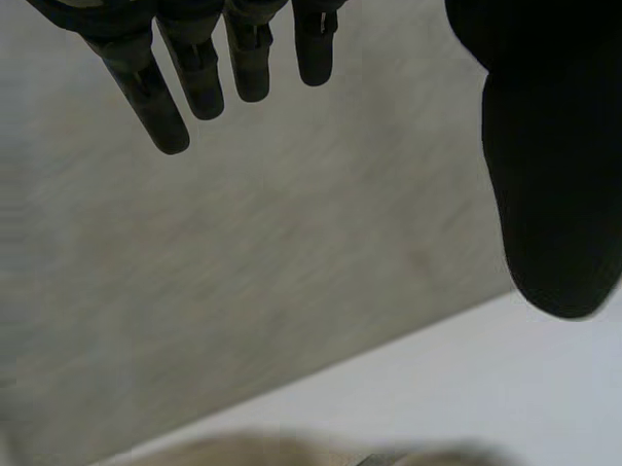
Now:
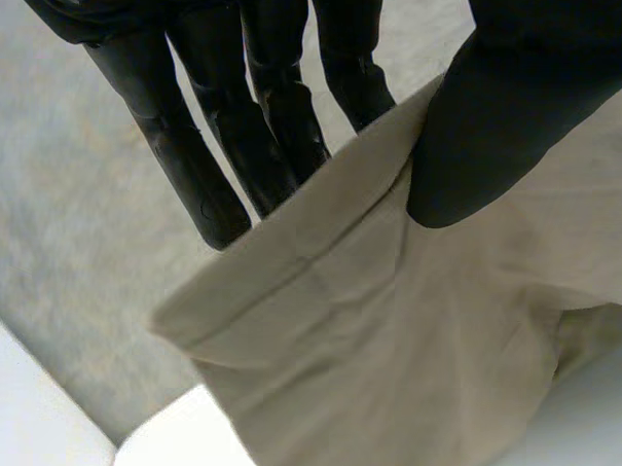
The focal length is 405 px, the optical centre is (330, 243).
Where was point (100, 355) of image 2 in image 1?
[50, 363]
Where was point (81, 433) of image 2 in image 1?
out of view
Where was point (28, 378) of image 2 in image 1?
out of view
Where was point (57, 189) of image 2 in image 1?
[72, 140]
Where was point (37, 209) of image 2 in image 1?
[39, 156]
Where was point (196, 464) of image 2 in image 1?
out of view
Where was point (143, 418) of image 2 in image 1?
[76, 465]
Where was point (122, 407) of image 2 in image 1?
[53, 444]
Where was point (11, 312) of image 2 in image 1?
out of view
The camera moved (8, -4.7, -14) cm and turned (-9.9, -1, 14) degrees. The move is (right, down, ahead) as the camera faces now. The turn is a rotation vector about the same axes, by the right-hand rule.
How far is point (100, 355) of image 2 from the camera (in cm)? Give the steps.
Match in image 1: (50, 363)
Lens distortion: small
Corrected for the turn = (50, 363) rotated by (9.9, 1, -14) degrees = (100, 348)
Shift in y = 348 − 355 = -7 px, too small to triangulate
Estimated depth ≈ 66.5 cm
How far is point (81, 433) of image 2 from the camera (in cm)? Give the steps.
Match in image 1: out of view, so can't triangulate
Estimated depth ≈ 61.6 cm
